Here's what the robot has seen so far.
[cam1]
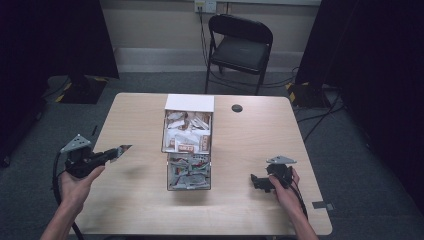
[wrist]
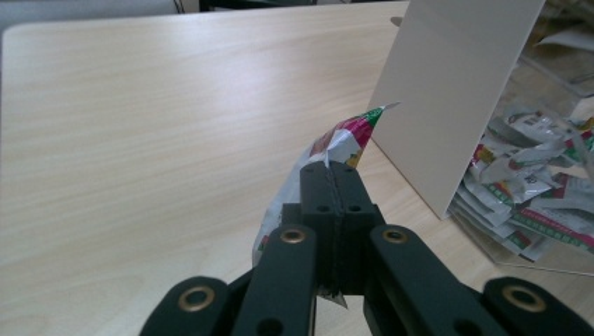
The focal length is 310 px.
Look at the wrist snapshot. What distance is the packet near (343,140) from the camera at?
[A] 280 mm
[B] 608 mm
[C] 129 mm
C
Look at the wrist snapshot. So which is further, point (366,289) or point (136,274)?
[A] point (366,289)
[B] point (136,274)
B
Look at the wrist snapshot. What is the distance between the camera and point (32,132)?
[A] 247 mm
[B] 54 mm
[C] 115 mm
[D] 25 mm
A
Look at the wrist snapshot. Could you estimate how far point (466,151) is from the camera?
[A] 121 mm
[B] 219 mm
B
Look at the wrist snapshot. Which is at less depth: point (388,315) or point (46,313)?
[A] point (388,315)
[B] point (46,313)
A
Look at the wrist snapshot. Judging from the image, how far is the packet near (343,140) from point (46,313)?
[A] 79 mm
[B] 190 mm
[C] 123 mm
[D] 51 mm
B
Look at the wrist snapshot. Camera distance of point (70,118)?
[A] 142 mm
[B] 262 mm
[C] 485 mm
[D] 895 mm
B
